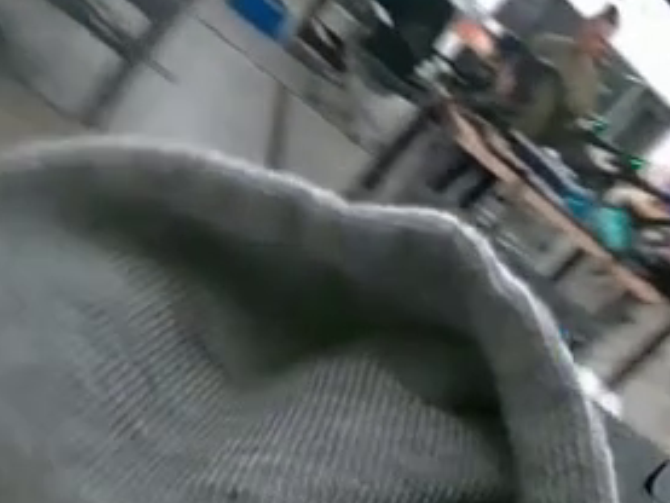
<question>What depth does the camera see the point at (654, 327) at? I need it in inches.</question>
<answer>165</answer>
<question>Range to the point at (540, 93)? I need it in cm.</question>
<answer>367</answer>
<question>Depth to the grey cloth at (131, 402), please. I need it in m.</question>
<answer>0.08</answer>
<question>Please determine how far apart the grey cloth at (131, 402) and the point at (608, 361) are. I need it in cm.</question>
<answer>451</answer>
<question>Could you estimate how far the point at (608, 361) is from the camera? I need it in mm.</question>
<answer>4270</answer>
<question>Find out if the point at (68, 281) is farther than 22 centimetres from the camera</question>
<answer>No.</answer>
